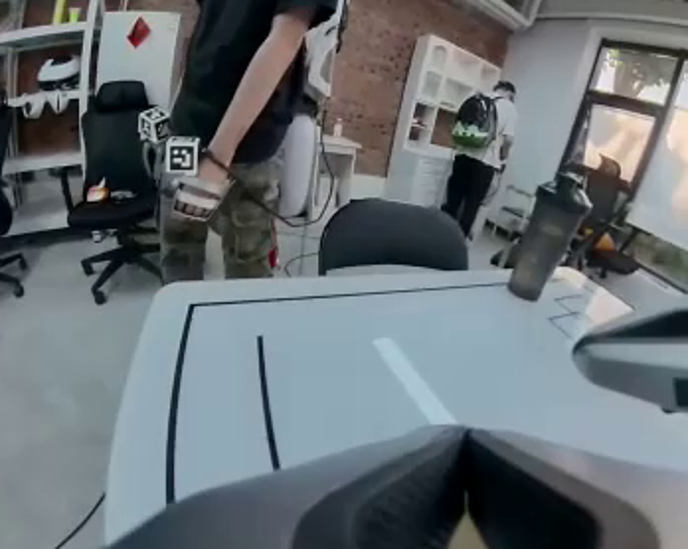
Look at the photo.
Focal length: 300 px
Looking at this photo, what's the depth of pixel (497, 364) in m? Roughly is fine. 0.3 meters
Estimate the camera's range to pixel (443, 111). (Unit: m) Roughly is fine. 3.0 meters
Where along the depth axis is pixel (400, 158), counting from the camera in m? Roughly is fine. 3.0 meters
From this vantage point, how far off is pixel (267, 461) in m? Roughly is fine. 0.2 meters
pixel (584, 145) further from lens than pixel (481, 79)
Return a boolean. false
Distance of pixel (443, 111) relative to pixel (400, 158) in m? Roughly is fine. 0.8 meters
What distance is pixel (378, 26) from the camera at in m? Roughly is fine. 2.5 meters
